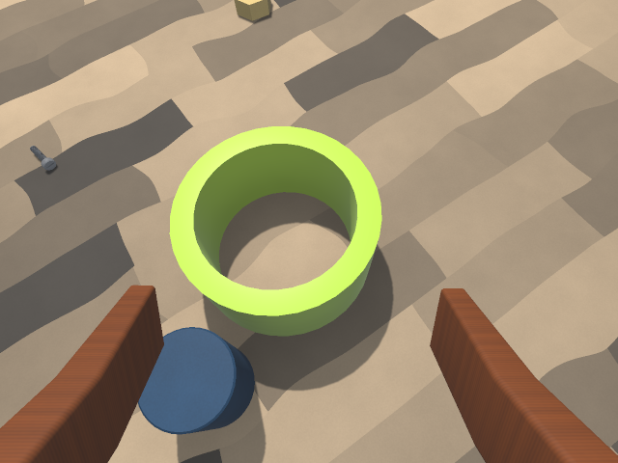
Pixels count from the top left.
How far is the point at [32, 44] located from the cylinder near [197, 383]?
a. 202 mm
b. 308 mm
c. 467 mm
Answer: b.
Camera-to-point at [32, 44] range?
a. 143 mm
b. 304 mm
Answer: b.
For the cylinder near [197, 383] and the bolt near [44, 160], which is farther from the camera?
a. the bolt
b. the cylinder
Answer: a.
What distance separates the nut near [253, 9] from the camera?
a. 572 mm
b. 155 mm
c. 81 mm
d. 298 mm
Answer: d.
